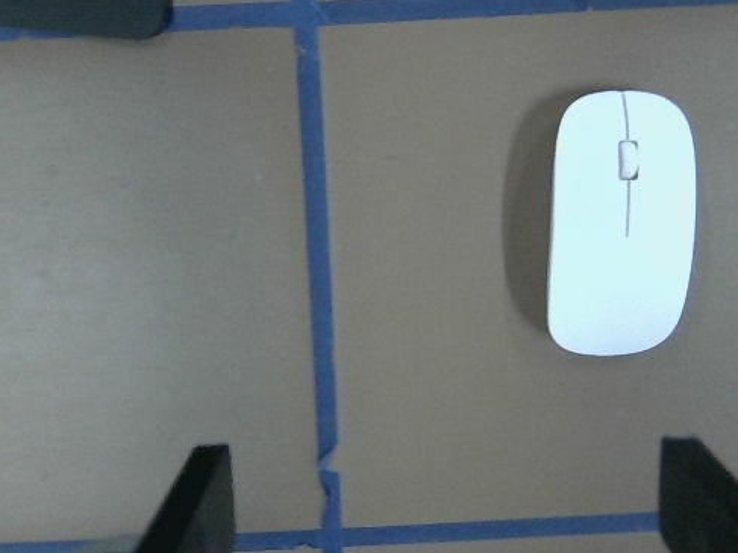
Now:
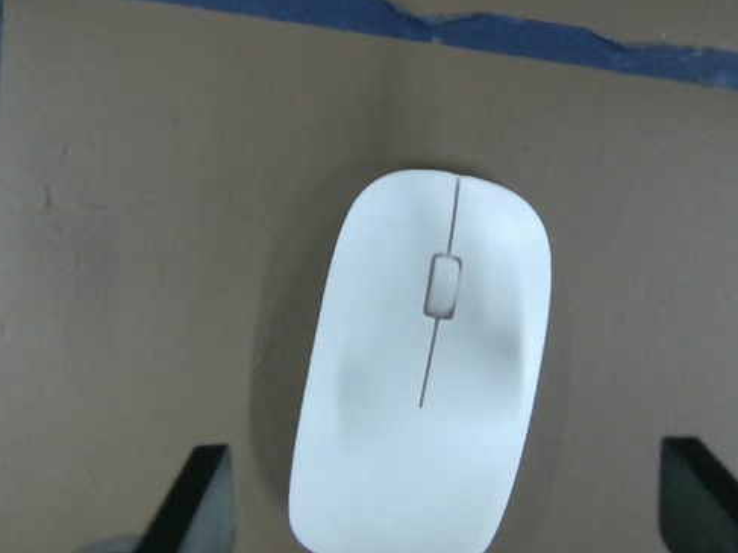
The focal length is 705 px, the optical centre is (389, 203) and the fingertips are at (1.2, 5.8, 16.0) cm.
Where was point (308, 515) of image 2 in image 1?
[564, 325]
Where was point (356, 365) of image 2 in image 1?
[583, 219]
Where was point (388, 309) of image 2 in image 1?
[596, 181]
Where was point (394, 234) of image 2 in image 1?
[591, 134]
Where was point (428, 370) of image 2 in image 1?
[628, 213]
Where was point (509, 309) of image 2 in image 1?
[671, 167]
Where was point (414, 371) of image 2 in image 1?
[619, 215]
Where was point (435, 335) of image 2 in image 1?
[629, 191]
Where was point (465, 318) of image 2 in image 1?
[646, 177]
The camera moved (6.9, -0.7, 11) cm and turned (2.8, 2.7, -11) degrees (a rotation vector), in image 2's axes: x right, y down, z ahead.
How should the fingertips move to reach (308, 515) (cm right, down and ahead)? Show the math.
Same point in image 1: (564, 325)
Lens distortion: small
Without the rotation = (564, 325) rotated by (-2.8, -2.7, 11) degrees = (501, 387)
Parallax in x = 501 - 308 = 193 px
Pixels from centre = 501 - 389 = 112 px
Depth = (focal length × move right - pixels from centre × move ahead) / parallax = (705 × 6.9 - 112 × 11) / 193 = (4864.5 - 1232) / 193 = 3632.5 / 193 = 18.8 cm
Right of the camera = (x - centre x) × depth / focal length = (308 - 389) × 18.8 / 705 = -2.2 cm
Down from the camera = (y - centre y) × depth / focal length = (515 - 203) × 18.8 / 705 = 8.3 cm
Offset = (right, down, depth) - fingertips = (-2.2, 8.3, 18.8) - (1.2, 5.8, 16.0) = (-3.4, 2.5, 2.8) cm
Is that point where the fingertips would close? no
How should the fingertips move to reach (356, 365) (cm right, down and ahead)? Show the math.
Same point in image 1: (583, 219)
Lens distortion: small
Without the rotation = (583, 219) rotated by (-2.8, -2.7, 11) degrees = (539, 286)
Parallax in x = 539 - 356 = 183 px
Pixels from centre = 539 - 389 = 150 px
Depth = (focal length × move right - pixels from centre × move ahead) / parallax = (705 × 6.9 - 150 × 11) / 183 = (4864.5 - 1650) / 183 = 3214.5 / 183 = 17.6 cm
Right of the camera = (x - centre x) × depth / focal length = (356 - 389) × 17.6 / 705 = -0.8 cm
Down from the camera = (y - centre y) × depth / focal length = (365 - 203) × 17.6 / 705 = 4.0 cm
Offset = (right, down, depth) - fingertips = (-0.8, 4.0, 17.6) - (1.2, 5.8, 16.0) = (-2.0, -1.8, 1.6) cm
Is that point where the fingertips would close? no
